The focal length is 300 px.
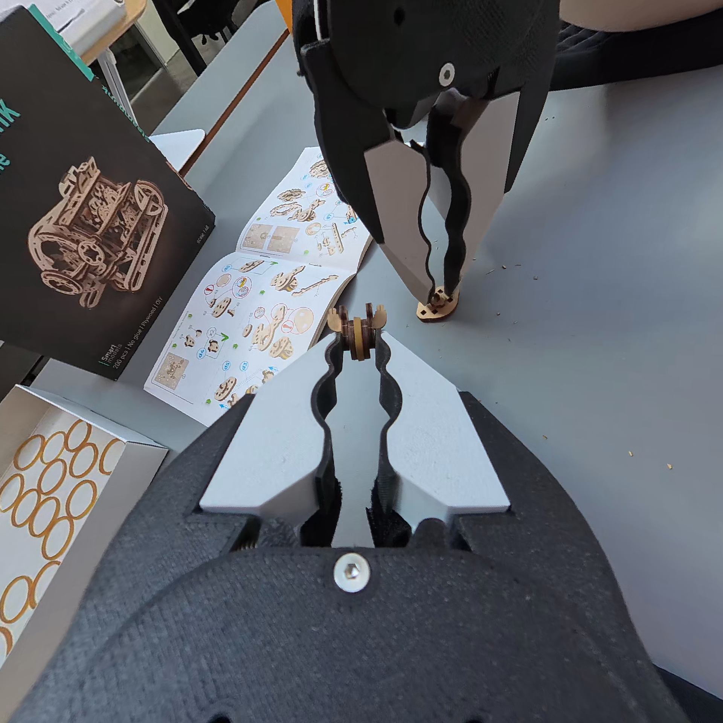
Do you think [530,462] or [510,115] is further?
[510,115]

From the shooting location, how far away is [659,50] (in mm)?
222

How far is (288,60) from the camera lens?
464 millimetres

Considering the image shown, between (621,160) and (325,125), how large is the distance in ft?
0.74

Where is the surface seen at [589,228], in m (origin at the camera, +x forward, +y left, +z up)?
(0.197, -0.148, 0.086)

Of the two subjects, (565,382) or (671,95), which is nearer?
(565,382)

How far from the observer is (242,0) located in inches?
114.76

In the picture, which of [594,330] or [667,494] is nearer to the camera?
[667,494]

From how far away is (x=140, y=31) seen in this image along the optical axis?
327.7 centimetres

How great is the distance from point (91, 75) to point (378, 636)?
0.36 meters

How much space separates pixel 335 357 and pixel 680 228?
0.22 metres

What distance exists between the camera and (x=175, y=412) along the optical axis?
9.41 inches

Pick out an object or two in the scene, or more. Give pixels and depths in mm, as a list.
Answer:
- flat wooden disc (436, 310): 203 mm
- black model box (78, 215): 228 mm
- open instruction booklet (273, 297): 242 mm
- grey table (606, 332): 168 mm

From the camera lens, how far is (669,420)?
143 mm

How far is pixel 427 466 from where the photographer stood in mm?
72

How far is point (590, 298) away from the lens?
178 mm

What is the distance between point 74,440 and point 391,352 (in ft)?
1.00

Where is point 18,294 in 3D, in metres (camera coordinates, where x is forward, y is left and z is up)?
(0.209, 0.236, 0.046)
